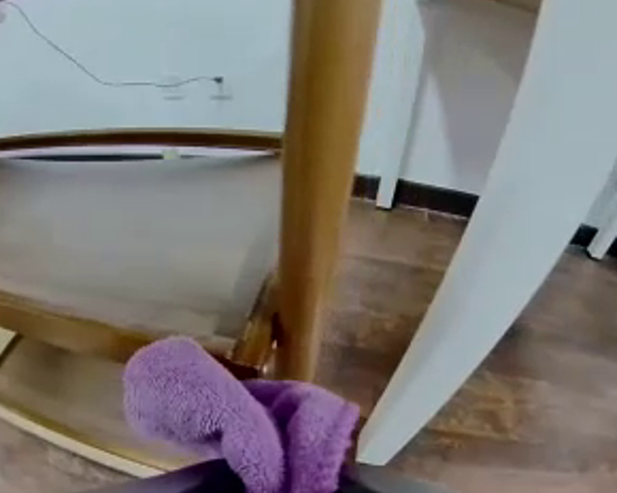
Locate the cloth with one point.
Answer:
[262,468]

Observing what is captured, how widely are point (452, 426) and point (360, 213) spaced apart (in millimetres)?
716

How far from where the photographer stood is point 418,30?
2.470 feet

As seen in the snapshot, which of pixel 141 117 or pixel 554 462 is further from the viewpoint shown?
pixel 141 117

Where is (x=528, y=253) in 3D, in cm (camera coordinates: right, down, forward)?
(12.5, 0.1, 16.5)

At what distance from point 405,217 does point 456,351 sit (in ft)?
2.906

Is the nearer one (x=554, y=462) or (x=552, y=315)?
(x=554, y=462)

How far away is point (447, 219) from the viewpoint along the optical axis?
1.070m

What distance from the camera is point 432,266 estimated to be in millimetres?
895

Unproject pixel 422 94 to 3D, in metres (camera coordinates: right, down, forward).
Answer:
(0.306, -0.417, 0.834)

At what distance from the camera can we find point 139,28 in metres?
0.894

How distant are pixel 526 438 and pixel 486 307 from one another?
0.565 meters

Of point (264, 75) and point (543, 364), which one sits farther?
point (264, 75)

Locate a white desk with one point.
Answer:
(571, 88)

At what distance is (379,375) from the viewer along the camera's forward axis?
0.627 m

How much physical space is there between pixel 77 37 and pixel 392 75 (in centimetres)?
109.0

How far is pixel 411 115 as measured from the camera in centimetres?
89.9

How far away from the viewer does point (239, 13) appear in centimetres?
83.6

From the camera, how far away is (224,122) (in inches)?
41.63
